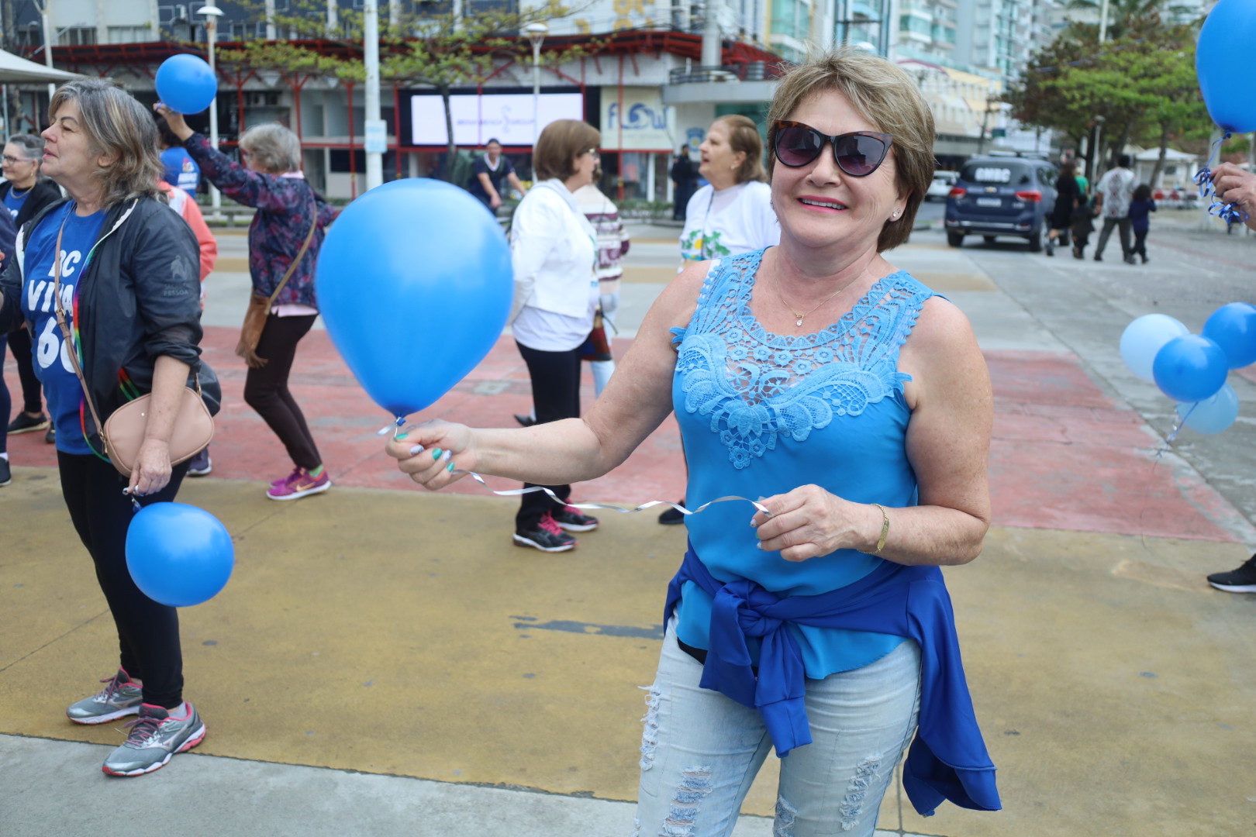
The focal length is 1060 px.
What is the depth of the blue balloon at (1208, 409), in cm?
480.9
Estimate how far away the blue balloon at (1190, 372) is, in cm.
448.8
